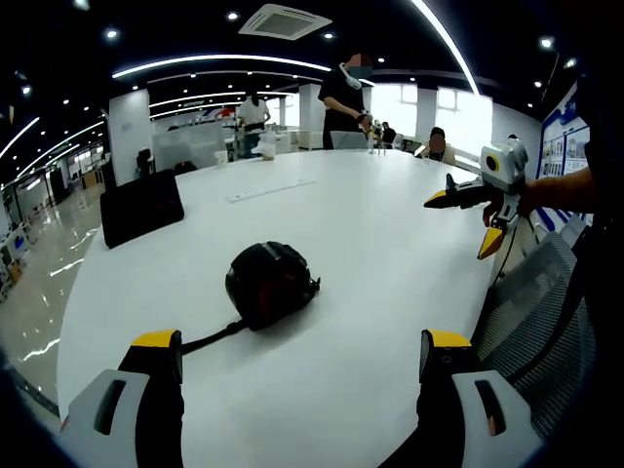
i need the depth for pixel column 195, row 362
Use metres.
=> 0.167 metres
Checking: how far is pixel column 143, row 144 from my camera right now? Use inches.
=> 123.9 inches
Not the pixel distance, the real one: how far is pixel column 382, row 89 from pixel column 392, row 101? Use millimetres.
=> 557 millimetres
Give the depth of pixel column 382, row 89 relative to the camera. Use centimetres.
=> 476.6 centimetres
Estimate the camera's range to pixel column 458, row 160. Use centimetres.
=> 237.4 centimetres
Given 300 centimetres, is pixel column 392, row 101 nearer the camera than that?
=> No
